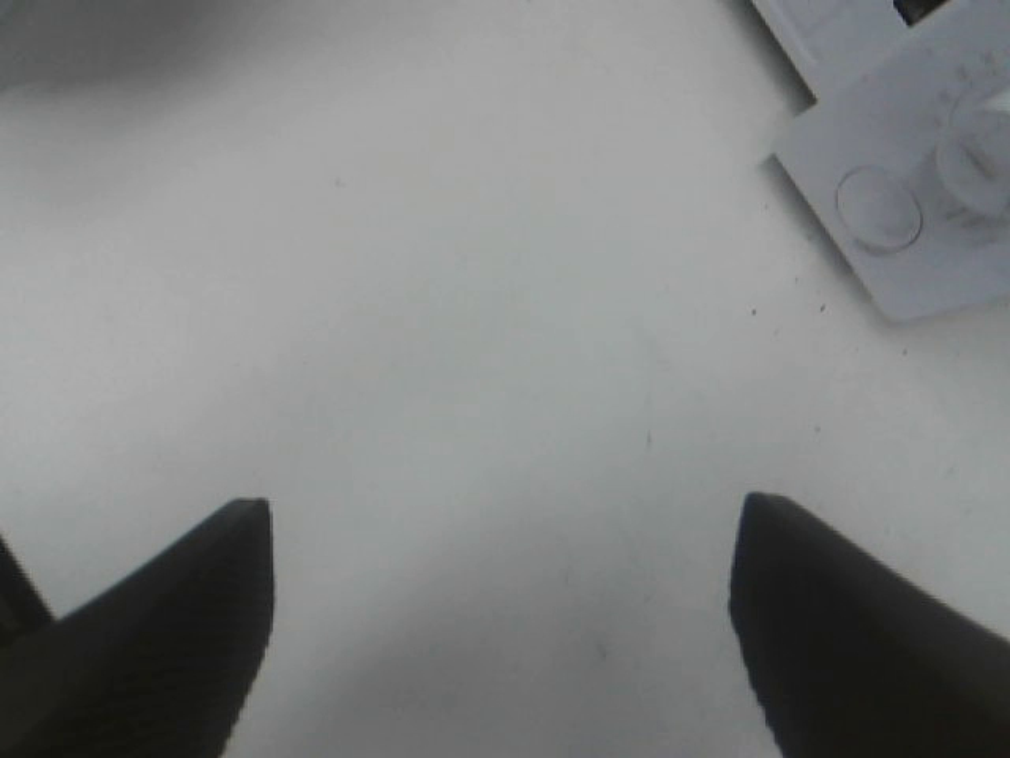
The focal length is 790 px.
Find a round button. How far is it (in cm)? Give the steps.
Location: (879, 210)
Endpoints: (849, 172), (904, 246)
Size in the image = √((904 - 849)² + (246 - 172)²) = 92 px
True size ≈ 3.5 cm
Depth = focal length × true size / size in the image = 790 × 3.5 / 92 = 30.1 cm
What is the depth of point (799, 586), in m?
0.099
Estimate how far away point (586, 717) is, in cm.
28.1
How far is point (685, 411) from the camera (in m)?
0.318
